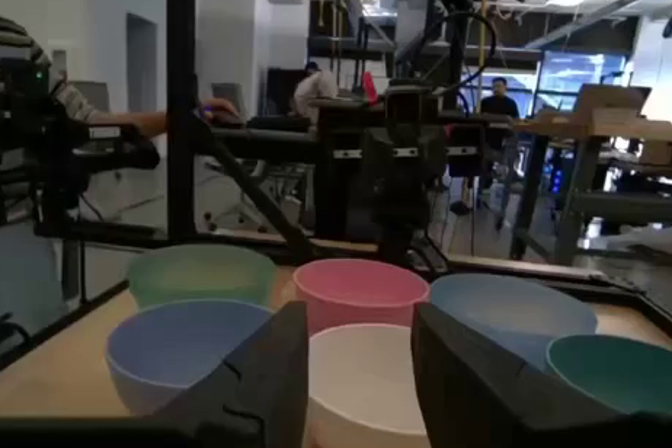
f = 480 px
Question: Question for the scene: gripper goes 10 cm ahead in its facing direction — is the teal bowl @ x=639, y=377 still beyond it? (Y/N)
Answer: Y

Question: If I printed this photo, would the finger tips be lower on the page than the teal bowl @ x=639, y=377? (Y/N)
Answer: N

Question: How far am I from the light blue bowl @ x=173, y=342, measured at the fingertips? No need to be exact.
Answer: 35 cm

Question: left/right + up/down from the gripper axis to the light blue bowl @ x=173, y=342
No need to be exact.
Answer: left 13 cm, down 18 cm

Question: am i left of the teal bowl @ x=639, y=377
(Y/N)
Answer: Y

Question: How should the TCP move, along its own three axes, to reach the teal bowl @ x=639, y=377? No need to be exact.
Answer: right 28 cm, down 20 cm, forward 25 cm

